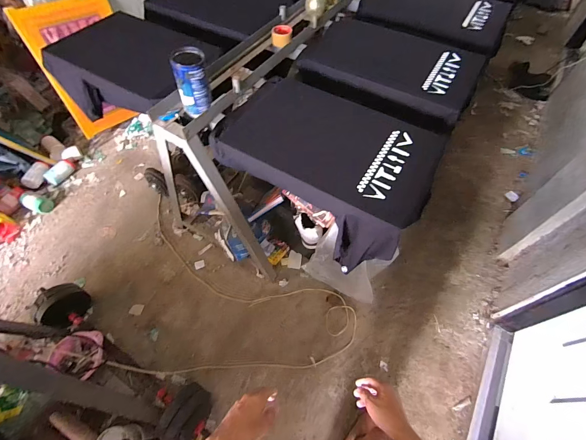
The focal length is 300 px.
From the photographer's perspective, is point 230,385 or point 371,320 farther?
point 371,320

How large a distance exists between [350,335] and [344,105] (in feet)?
3.778

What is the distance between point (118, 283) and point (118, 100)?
1.001m

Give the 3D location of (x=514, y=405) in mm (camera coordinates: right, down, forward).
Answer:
(921, 772, 1240)

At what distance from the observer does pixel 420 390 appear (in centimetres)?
145.4

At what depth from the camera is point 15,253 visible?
1.930 m

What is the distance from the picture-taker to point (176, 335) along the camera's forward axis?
1627 mm

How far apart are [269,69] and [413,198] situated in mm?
773

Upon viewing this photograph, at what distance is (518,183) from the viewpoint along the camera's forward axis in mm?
2198

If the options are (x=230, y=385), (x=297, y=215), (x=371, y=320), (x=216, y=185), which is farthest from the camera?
(x=371, y=320)

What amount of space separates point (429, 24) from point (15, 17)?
7.755ft

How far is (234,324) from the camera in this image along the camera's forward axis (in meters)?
1.628

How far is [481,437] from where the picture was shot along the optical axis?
50.77 inches

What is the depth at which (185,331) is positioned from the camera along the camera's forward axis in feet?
5.377

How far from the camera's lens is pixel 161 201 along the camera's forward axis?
1.991 m

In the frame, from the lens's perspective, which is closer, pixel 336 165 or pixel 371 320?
pixel 336 165

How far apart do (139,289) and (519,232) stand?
86.63 inches

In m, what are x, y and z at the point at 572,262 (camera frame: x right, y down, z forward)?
(1.087, 0.165, 1.158)

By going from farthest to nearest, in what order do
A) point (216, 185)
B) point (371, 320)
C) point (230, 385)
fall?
1. point (371, 320)
2. point (230, 385)
3. point (216, 185)

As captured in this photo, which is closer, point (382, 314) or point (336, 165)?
point (336, 165)

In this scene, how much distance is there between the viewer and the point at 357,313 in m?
1.621

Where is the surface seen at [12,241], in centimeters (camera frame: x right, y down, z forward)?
(-183.9, 14.2, 195.2)

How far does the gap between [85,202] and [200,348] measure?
4.331ft
